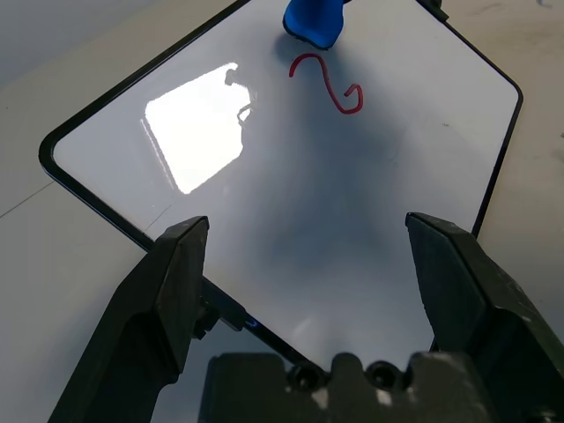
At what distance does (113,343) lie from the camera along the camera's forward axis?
6.8 cm

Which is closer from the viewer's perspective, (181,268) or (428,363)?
(428,363)

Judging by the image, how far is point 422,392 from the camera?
0.058 metres

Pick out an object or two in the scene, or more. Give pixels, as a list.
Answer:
- eraser (312, 20)

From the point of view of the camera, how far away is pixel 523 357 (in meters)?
0.070

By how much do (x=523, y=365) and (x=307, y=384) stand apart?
4.5 cm

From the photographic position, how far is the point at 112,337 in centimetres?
6.9

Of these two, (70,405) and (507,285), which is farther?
(507,285)

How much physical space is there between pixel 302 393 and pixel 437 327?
5.7 cm

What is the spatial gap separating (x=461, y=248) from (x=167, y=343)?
0.079m

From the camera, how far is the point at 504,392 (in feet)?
0.245

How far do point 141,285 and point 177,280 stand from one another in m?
0.010

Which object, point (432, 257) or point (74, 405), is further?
point (432, 257)

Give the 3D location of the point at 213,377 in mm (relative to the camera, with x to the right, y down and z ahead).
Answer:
(-12, 29, 62)

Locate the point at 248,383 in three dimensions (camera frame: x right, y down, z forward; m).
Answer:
(-0.006, 0.030, 0.060)

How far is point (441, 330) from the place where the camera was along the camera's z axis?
97mm

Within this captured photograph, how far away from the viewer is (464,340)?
0.084m

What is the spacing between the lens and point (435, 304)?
0.101 metres
